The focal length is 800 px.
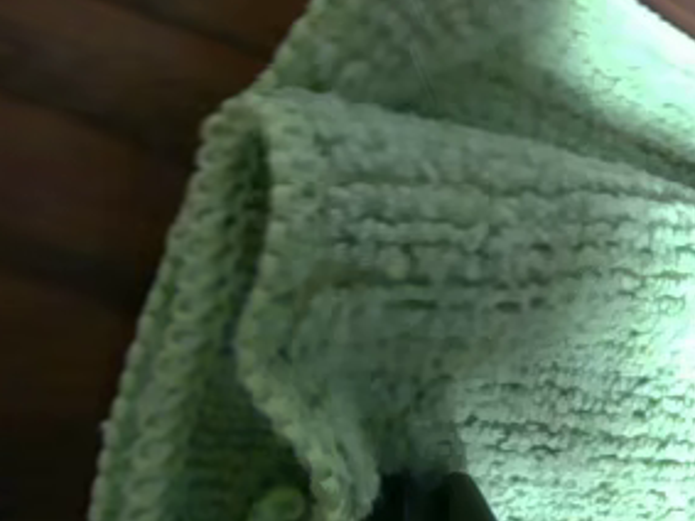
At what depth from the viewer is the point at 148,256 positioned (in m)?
0.077

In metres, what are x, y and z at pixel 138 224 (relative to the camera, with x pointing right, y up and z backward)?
(-0.019, 0.003, -0.076)

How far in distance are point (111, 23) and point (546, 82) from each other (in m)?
0.052

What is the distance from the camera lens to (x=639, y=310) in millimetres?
98

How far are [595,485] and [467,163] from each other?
0.048 m

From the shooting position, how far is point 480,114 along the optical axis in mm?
94

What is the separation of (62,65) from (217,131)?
14mm

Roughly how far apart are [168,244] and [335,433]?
0.024 meters

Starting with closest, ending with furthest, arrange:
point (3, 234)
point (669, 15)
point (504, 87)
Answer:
point (3, 234), point (504, 87), point (669, 15)

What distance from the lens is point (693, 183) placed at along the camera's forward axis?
11.6 cm

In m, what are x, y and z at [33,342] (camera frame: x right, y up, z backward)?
(-0.027, -0.007, -0.073)

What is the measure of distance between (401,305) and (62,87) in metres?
0.037

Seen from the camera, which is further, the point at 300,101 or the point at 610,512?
the point at 610,512

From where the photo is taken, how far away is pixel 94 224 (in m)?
0.074

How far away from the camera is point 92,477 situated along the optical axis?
7.9cm

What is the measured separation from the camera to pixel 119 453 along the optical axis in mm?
77

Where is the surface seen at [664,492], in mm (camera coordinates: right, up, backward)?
(44, -32, -109)

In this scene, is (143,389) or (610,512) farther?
(610,512)

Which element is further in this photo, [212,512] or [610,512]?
[610,512]

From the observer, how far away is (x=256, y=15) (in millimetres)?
78

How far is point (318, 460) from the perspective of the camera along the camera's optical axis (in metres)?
0.075

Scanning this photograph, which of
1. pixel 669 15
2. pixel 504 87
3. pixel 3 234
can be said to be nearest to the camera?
pixel 3 234
